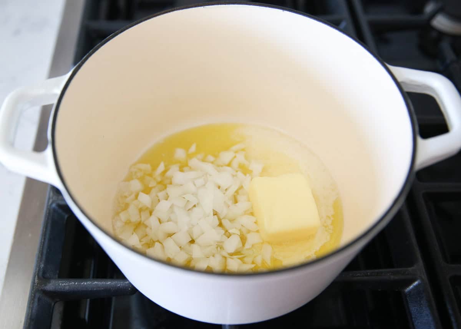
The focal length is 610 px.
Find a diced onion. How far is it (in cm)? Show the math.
Location: (194, 212)
Edge pixels: (119, 197), (256, 224)
Size in pixels = sqrt((256 - 119)^2 + (224 - 197)^2) = 140 px
Physical size ≈ 9.5 cm
Depth = focal length * physical size / size in pixels = 610 * 9.5 / 140 = 41.4 cm
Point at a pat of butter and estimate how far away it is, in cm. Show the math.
Location: (284, 207)
Edge pixels: (260, 177), (307, 237)
Size in pixels = sqrt((307 - 260)^2 + (237 - 177)^2) = 76 px
Physical size ≈ 5.0 cm
Depth = focal length * physical size / size in pixels = 610 * 5.0 / 76 = 40.1 cm
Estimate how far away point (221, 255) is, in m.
0.39
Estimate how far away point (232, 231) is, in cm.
40.4
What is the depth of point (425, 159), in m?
0.34
